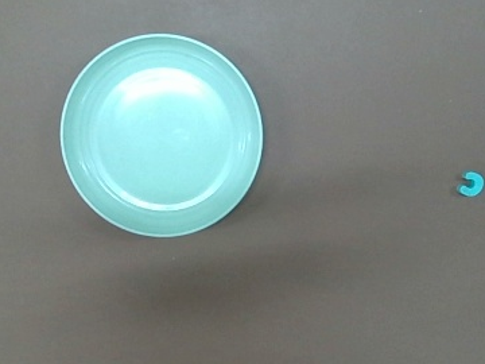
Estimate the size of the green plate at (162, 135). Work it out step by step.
True span ≈ 19.8 cm
Edge pixels: (59, 135), (263, 135)
Apparent span = 263 - 59 = 204 px
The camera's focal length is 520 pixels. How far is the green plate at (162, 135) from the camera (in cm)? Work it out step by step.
Depth = focal length · true span / apparent span = 520 · 19.8 / 204 = 50.5 cm
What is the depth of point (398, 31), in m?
0.51
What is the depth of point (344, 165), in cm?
53.1
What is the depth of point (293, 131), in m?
0.53
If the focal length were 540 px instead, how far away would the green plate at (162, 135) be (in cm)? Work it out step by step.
Depth = focal length · true span / apparent span = 540 · 19.8 / 204 = 52.4 cm
